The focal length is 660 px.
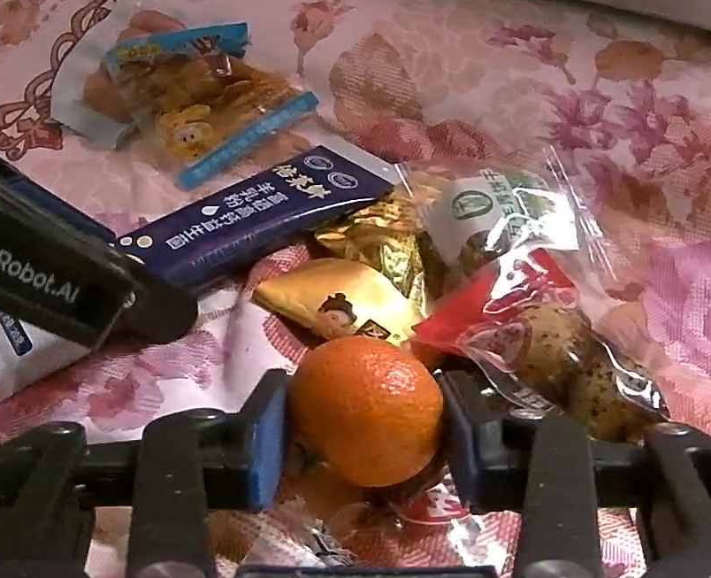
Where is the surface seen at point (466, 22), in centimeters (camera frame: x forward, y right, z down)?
(29.7, 5.3, -12.7)

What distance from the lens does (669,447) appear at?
82mm

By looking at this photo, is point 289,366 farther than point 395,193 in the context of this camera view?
No

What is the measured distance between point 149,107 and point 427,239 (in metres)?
0.137

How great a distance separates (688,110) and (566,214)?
0.087 m

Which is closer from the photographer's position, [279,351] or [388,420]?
[388,420]

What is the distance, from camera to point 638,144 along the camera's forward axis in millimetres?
260

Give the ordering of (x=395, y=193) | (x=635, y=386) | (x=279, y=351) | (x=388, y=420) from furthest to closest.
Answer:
1. (x=395, y=193)
2. (x=279, y=351)
3. (x=635, y=386)
4. (x=388, y=420)

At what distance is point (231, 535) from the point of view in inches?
5.47

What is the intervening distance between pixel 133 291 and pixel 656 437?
10.6 cm

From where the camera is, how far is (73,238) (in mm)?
126

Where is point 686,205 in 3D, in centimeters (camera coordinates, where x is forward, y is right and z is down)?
(25.4, 14.0, -3.3)

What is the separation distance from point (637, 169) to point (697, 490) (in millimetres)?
217

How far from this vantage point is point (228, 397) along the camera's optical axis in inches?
7.04

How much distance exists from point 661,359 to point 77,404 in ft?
0.612

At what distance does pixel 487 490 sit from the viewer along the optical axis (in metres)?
0.098

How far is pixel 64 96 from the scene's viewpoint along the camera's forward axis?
0.293 m

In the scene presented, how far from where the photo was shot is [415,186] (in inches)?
10.28

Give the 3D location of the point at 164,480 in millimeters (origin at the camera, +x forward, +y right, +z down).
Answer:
(78, -24, 24)

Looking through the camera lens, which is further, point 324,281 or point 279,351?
point 324,281

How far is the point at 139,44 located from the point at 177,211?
0.114 m

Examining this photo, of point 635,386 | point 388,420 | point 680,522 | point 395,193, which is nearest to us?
point 680,522

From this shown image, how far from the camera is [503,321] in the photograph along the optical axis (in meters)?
0.196
